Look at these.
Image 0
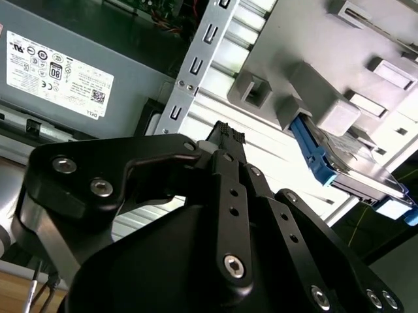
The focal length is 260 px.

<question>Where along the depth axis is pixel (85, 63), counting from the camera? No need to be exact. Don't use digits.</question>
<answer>Nineteen centimetres.</answer>
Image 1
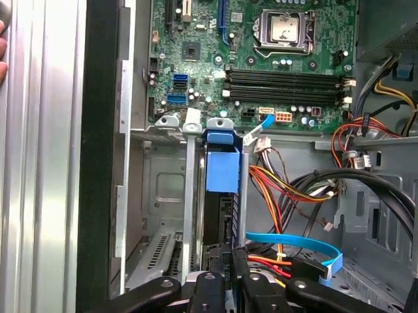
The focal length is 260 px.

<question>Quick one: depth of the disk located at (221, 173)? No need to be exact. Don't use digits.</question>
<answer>Seventeen centimetres.</answer>
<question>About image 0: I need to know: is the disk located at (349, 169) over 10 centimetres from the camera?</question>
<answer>Yes.</answer>
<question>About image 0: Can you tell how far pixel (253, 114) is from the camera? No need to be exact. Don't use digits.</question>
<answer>Thirty-eight centimetres.</answer>
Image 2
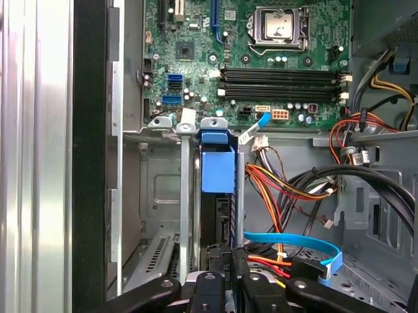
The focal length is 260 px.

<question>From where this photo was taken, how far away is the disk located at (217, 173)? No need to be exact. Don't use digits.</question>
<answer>Seventeen centimetres.</answer>
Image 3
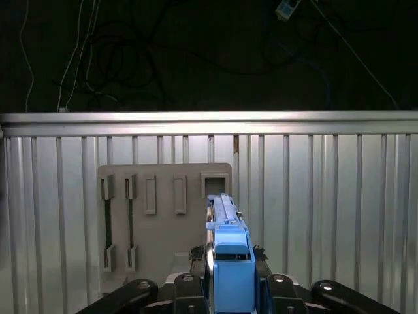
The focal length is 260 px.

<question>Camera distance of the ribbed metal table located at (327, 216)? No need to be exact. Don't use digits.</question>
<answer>Forty centimetres.</answer>
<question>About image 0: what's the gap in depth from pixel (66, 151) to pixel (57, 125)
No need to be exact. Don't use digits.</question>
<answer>Fourteen centimetres.</answer>
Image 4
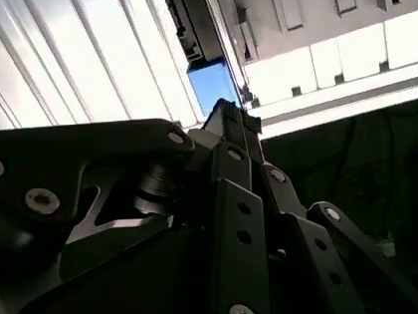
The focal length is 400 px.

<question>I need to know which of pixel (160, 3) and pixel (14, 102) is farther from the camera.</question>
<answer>Pixel (14, 102).</answer>
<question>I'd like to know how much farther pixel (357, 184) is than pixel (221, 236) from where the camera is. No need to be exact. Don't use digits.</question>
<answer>One hundred thirty-three centimetres.</answer>
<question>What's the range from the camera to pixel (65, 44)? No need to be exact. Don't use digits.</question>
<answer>Thirty-five centimetres.</answer>
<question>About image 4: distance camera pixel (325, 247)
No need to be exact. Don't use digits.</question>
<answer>Nine centimetres.</answer>
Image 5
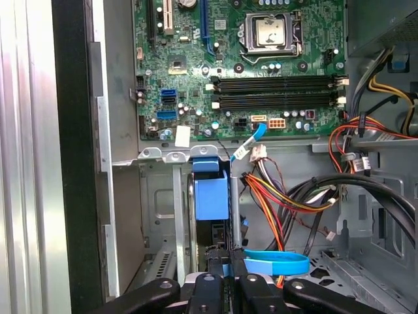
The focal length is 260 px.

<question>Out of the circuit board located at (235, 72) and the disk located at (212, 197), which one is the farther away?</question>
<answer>The circuit board.</answer>
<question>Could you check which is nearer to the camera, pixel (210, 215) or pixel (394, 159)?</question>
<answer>Pixel (210, 215).</answer>
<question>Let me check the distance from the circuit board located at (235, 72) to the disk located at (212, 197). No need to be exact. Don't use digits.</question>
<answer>Nineteen centimetres.</answer>
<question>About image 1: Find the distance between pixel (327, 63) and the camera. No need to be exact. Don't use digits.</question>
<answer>Thirty-two centimetres.</answer>
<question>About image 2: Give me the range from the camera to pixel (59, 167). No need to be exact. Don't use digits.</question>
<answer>Thirty-three centimetres.</answer>
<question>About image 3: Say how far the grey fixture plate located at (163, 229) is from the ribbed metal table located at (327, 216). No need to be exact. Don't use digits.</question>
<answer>Twenty-five centimetres.</answer>
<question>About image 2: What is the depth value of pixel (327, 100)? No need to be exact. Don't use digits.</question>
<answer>Thirty-one centimetres.</answer>
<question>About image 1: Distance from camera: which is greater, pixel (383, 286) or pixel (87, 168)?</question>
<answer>Pixel (383, 286).</answer>
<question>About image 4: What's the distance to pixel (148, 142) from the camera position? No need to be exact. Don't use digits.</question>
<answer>Eleven centimetres.</answer>
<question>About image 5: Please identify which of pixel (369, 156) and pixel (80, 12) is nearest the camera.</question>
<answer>Pixel (80, 12).</answer>
